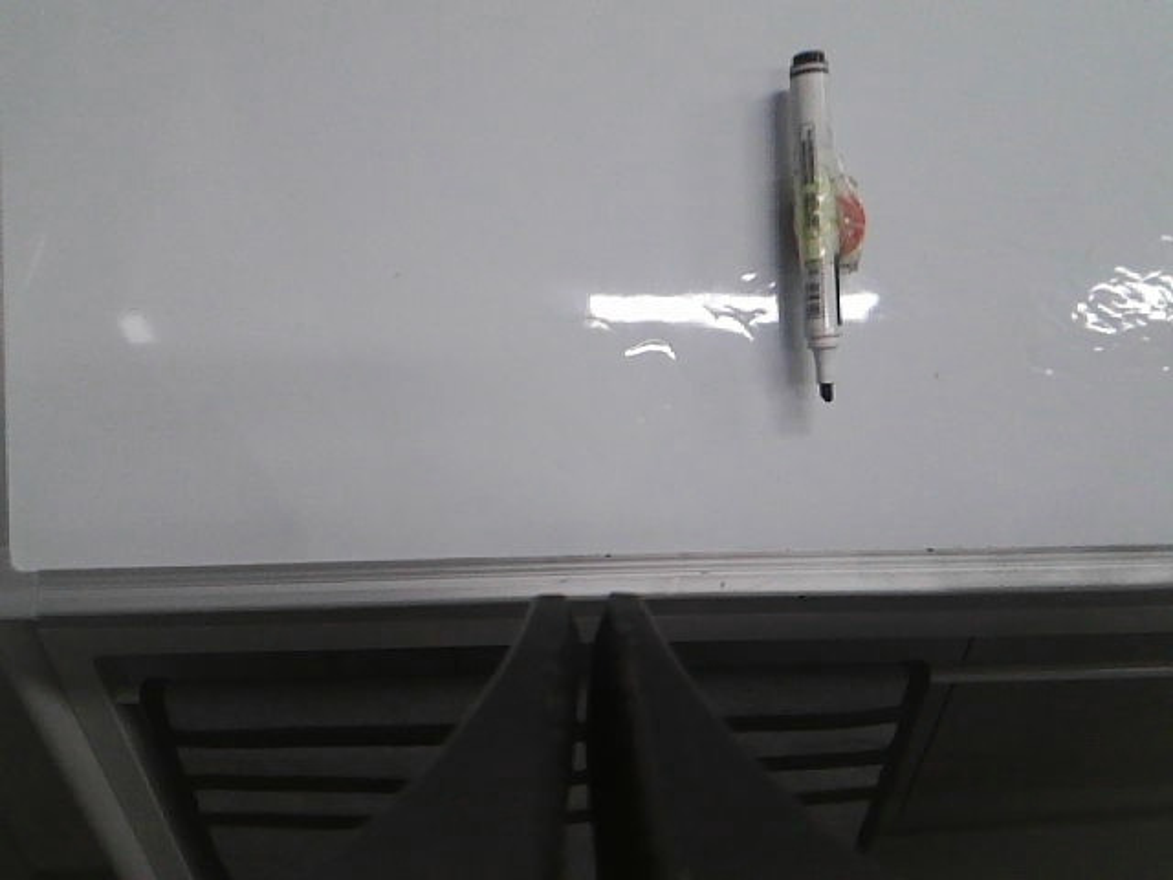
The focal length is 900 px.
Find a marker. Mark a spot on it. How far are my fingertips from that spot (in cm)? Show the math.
Where the fingertips would meet: pixel (584, 660), depth ≈ 11.6 cm
Marker: pixel (812, 154), depth ≈ 34.8 cm
Forward = object depth − fingertip depth = 34.8 − 11.6 = 23.2 cm
Right of the fingertips ≈ 8.7 cm
Down from the fingertips ≈ -12.8 cm
Distance = √(forward² + right² + down²) = √(23.2² + 8.7² + (-12.8)²) = 27.9 cm
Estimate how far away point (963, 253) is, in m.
0.376
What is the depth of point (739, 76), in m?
0.365
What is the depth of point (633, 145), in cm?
36.4
